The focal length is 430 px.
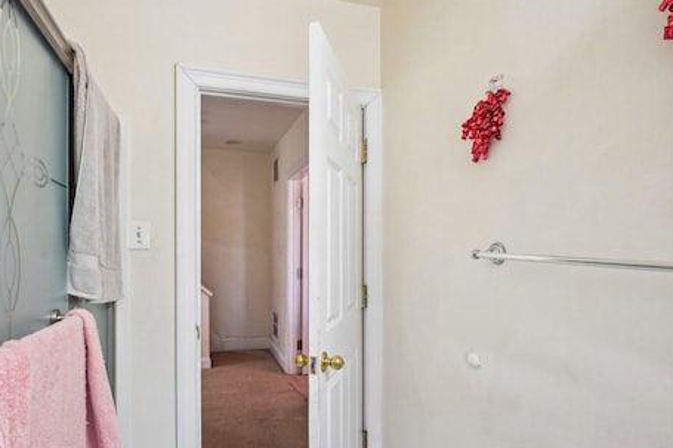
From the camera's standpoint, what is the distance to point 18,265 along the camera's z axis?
0.97 m

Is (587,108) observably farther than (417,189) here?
No

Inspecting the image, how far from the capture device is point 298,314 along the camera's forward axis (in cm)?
428

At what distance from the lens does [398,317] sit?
1.88 m

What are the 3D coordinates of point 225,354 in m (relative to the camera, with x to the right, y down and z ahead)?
(-1.30, 1.52, 4.91)

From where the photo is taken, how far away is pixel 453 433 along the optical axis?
1.46 m

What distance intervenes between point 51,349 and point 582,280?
1.16 metres

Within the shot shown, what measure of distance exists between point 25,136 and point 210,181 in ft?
13.7

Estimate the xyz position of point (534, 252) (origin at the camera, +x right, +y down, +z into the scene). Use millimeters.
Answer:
(523, 78, 1162)

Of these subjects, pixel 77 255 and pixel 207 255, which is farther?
pixel 207 255

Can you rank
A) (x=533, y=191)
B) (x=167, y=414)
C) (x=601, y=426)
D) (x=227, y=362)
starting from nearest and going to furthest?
(x=601, y=426)
(x=533, y=191)
(x=167, y=414)
(x=227, y=362)

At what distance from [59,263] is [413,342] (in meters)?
1.29

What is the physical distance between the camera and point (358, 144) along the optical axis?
2019 mm

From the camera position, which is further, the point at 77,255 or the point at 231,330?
the point at 231,330

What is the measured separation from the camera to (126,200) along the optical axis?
69.1 inches

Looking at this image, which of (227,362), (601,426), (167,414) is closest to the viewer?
(601,426)

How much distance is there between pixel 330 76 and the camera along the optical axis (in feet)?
4.88

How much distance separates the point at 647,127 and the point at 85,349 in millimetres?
1359

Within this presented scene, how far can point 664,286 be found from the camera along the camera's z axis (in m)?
0.85

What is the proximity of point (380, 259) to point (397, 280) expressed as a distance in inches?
6.4

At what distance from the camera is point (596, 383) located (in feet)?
3.17

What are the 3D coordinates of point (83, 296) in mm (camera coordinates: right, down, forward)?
(-782, 225, 1301)

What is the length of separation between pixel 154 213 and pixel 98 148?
488 mm
